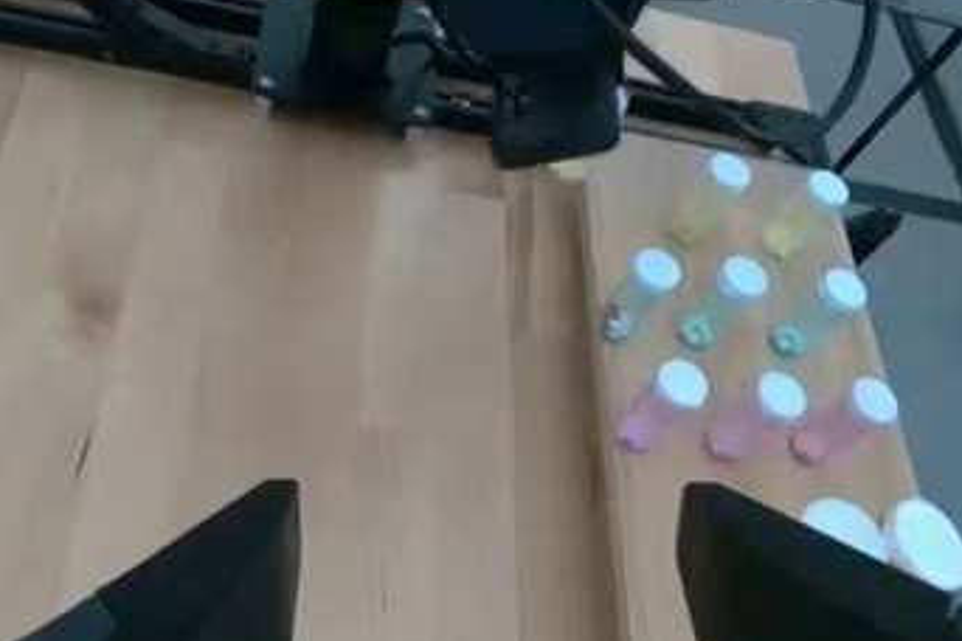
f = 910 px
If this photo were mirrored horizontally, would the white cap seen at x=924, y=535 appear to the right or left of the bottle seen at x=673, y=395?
left

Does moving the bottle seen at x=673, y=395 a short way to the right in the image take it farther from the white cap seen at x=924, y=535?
no

